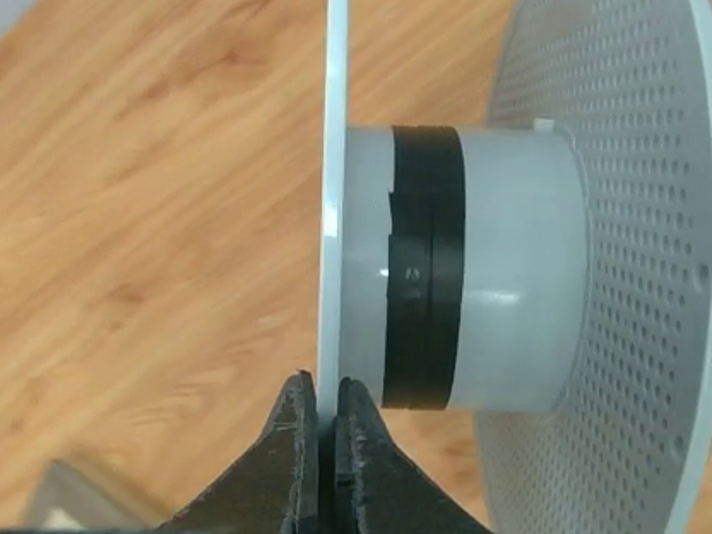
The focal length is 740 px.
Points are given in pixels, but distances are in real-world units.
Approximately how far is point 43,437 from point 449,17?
1.135 feet

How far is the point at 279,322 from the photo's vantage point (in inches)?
15.99

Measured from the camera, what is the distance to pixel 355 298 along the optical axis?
169 millimetres

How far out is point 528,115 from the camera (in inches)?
8.40

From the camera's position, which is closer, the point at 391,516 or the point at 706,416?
the point at 391,516

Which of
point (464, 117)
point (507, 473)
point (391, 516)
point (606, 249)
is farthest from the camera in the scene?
point (464, 117)

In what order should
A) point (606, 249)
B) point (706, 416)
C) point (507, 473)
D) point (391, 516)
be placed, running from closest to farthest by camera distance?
point (391, 516) → point (706, 416) → point (606, 249) → point (507, 473)

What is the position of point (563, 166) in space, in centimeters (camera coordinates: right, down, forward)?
(4.9, -2.4, 17.9)

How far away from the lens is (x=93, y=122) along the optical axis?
48.8 cm

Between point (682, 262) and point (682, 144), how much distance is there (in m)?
0.021

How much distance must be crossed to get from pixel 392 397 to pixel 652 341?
6.5 centimetres

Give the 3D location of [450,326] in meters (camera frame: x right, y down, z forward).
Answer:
(0.022, 0.014, 0.172)

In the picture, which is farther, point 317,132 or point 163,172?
point 163,172

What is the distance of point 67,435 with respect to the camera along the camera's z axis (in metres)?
0.445

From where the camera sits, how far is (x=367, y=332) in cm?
17.1

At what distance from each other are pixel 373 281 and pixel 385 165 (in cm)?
2.9

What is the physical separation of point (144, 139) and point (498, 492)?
1.119 ft

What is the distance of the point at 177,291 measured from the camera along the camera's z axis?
43.6 cm

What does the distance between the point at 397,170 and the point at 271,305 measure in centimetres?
24.4

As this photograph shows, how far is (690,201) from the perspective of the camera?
0.431 ft

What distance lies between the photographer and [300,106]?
43.0 centimetres

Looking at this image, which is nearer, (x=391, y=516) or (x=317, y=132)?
(x=391, y=516)

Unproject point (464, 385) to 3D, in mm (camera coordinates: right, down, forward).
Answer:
(26, 29, 180)
